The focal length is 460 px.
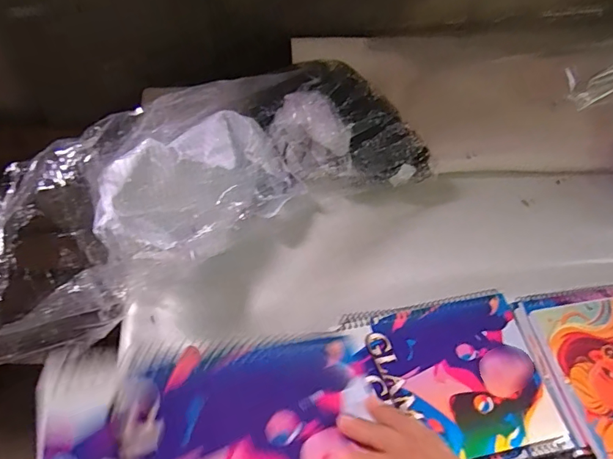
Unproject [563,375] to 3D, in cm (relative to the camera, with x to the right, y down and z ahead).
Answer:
(25.8, 14.7, 46.3)

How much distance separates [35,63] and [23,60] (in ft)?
0.053

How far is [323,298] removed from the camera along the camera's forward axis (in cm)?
51.3

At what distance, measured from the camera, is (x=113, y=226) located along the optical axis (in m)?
0.394

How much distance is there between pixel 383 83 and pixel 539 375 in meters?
0.436

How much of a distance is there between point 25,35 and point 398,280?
2.028ft

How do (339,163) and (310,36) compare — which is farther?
(310,36)

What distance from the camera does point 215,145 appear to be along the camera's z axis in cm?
51.1

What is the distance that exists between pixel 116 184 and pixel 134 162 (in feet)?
0.087

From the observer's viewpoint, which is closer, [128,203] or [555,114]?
[128,203]

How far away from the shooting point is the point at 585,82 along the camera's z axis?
61.2 centimetres

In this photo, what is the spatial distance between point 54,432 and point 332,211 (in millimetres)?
401

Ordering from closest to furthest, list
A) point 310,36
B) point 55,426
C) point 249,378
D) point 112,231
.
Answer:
point 55,426, point 249,378, point 112,231, point 310,36

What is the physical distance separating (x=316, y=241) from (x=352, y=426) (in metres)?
0.287

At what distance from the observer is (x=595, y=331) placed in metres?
0.483

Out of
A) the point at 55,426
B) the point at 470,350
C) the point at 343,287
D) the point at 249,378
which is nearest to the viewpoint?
the point at 55,426

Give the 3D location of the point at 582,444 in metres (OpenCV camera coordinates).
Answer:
(0.258, 0.201, 0.432)

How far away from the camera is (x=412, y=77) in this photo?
0.679 metres

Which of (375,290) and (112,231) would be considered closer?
(112,231)

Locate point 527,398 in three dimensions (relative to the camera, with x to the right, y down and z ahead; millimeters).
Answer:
(216, 165, 451)

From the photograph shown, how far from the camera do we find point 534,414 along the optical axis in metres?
0.442

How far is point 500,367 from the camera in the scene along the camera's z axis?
466mm

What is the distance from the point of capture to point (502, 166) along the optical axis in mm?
616
